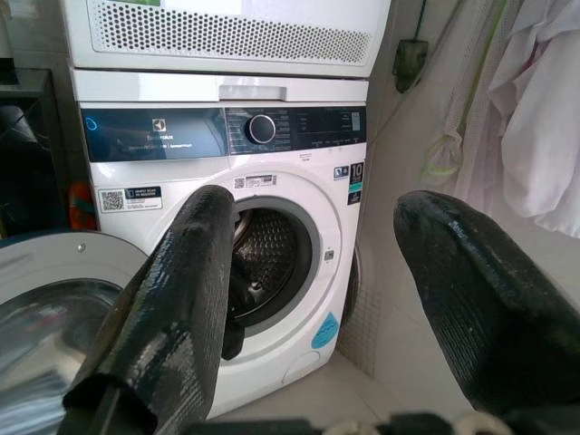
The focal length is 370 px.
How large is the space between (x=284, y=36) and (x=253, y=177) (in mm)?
249

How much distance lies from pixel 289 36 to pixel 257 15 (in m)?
0.069

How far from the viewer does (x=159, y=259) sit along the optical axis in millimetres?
65

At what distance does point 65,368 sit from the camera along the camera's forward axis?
0.489 metres

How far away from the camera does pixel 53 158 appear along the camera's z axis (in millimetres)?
614

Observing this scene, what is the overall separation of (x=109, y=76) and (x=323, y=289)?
0.647 meters

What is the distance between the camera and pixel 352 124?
2.550 ft

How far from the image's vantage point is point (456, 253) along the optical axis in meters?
0.071

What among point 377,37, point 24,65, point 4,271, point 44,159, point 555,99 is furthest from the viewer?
point 24,65

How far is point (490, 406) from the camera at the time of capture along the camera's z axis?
0.064 metres

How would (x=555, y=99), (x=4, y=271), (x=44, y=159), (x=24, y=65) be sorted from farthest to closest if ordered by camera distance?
(x=24, y=65)
(x=44, y=159)
(x=555, y=99)
(x=4, y=271)

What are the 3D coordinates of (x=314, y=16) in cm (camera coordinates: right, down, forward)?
(4.2, -33.9, 62.2)

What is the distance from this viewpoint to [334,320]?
973mm

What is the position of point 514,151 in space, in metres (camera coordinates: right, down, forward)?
(0.341, -0.094, 0.551)

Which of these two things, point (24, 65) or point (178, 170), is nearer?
point (178, 170)

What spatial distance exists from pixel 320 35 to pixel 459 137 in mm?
318

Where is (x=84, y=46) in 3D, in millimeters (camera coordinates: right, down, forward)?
(-286, -232, 502)

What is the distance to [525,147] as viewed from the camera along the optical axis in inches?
21.06

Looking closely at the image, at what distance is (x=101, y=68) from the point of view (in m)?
0.527

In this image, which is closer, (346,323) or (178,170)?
(178,170)

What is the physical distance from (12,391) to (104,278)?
0.541 ft

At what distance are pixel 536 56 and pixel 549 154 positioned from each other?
149mm

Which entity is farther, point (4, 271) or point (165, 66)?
point (165, 66)
